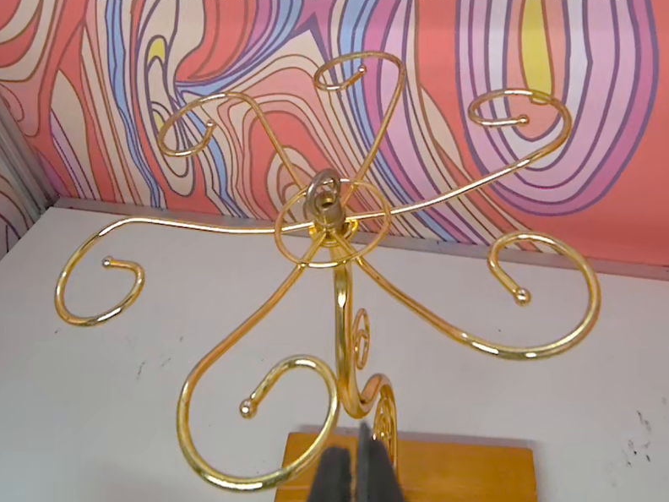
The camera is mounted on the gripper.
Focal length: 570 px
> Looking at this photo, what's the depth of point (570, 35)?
The range from the camera to point (570, 35) is 514 mm.
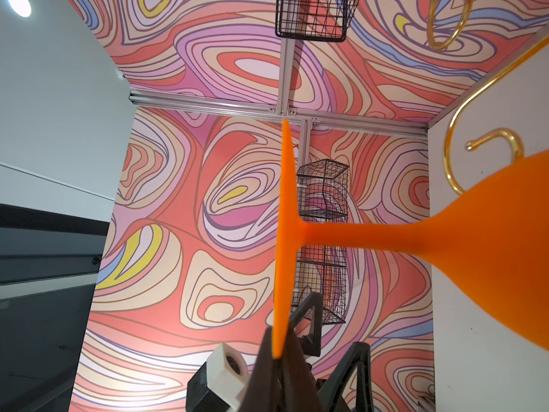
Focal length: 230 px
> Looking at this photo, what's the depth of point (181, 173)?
The range from the camera to point (181, 173) is 727 mm.
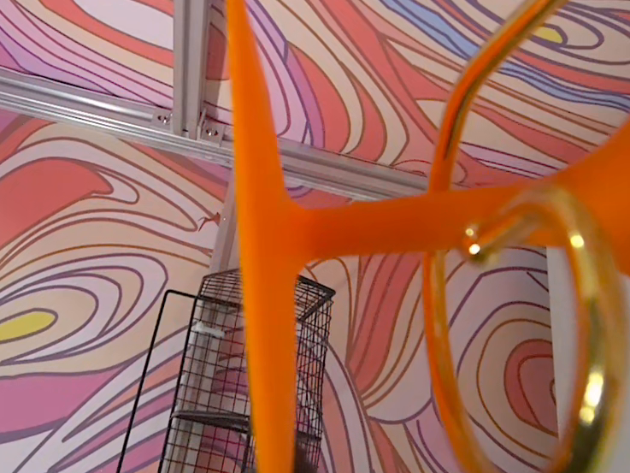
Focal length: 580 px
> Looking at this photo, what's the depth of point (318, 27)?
The range from the camera to point (318, 27) is 557 mm.
